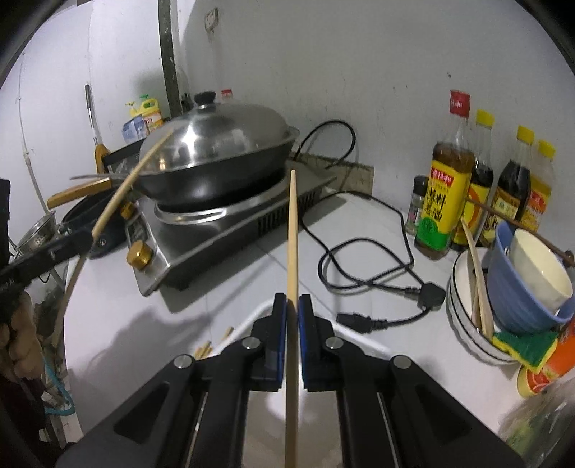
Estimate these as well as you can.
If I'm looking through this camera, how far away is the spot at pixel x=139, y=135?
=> ~0.709 m
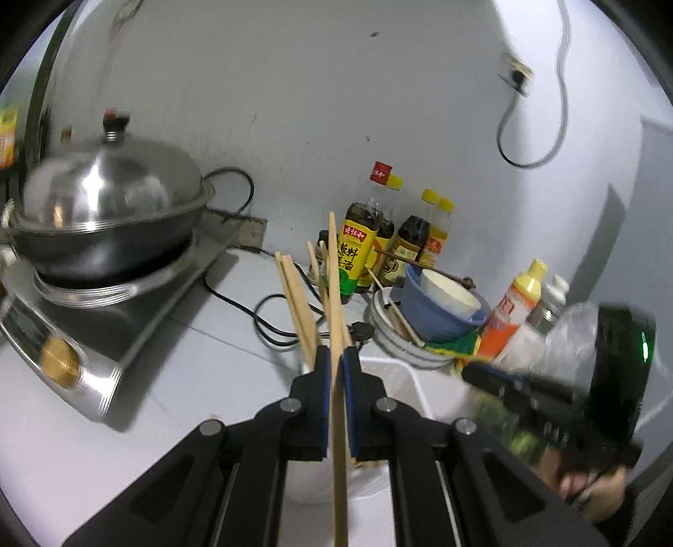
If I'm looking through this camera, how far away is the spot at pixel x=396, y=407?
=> ~0.077 m
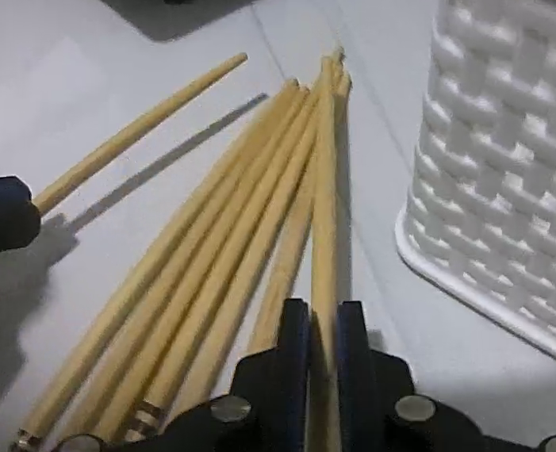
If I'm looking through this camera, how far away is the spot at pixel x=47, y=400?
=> ~0.133 m
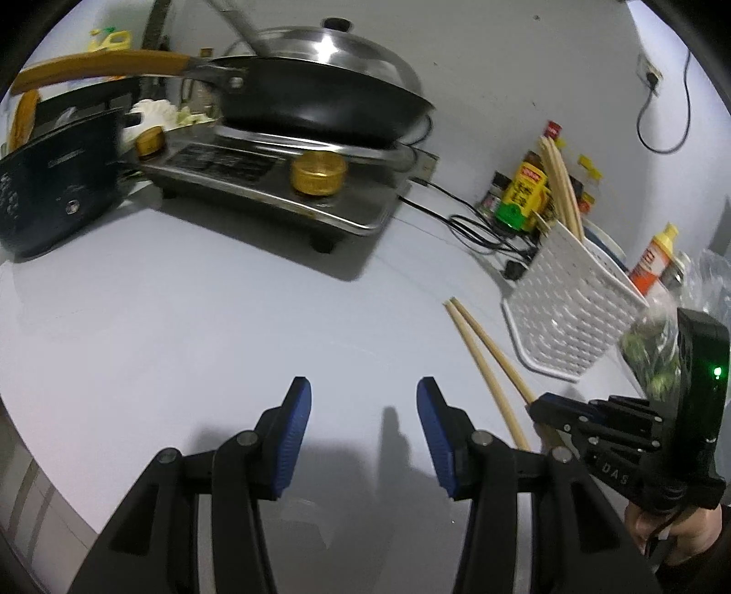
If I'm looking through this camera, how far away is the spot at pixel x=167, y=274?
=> ~0.188 m
